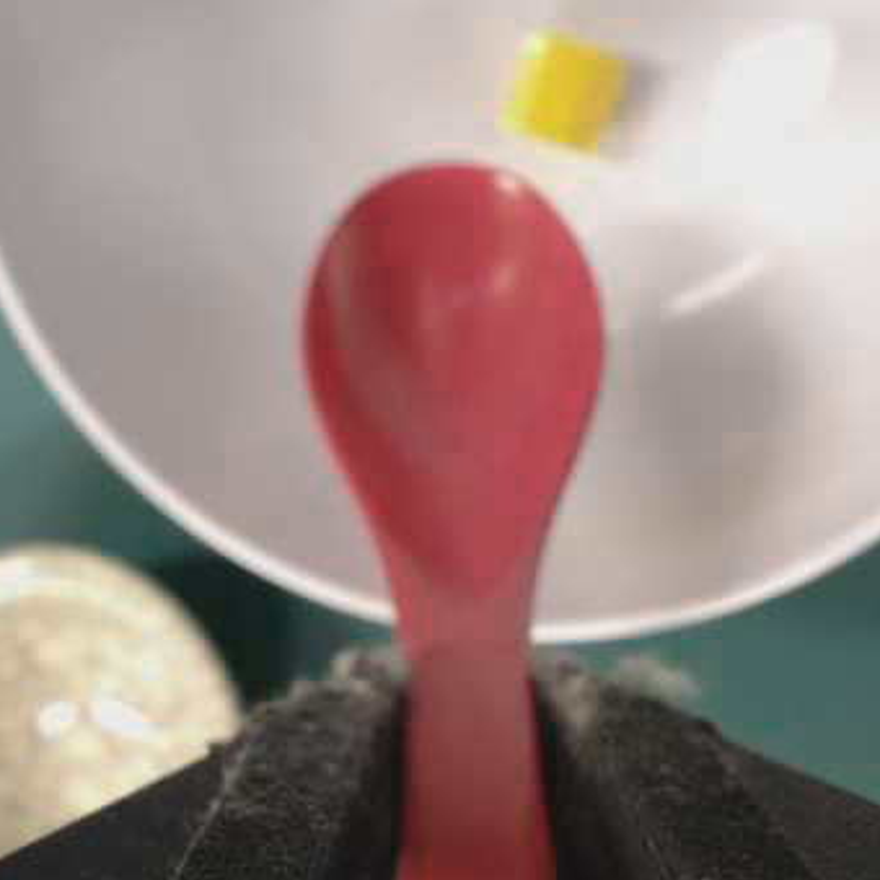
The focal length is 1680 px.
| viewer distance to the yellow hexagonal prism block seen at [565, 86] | 25 cm |
